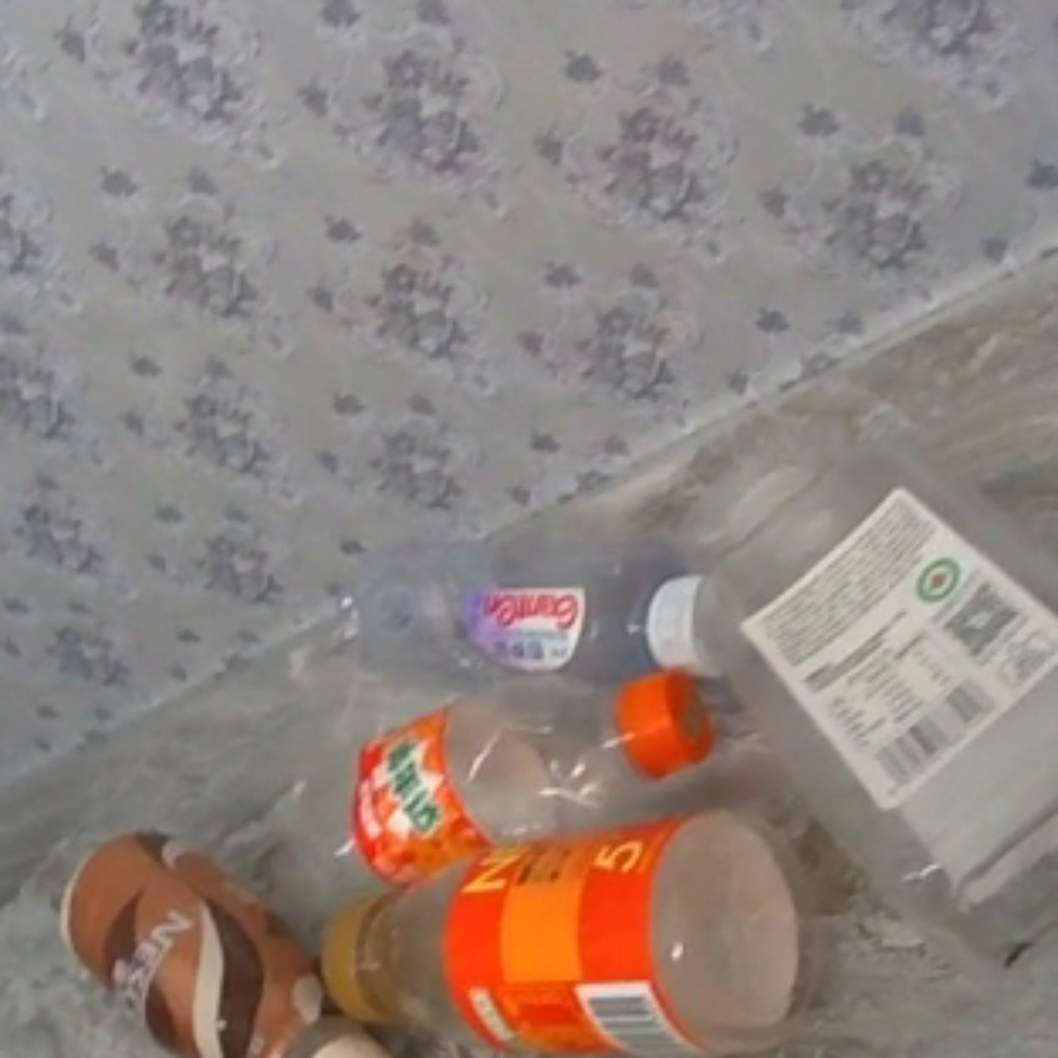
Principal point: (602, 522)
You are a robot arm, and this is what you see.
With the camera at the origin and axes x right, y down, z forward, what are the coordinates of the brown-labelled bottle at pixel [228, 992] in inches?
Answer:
-4.7, 6.0, 16.7
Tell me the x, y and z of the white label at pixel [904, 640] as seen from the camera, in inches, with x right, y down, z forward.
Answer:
3.0, 1.2, 13.2
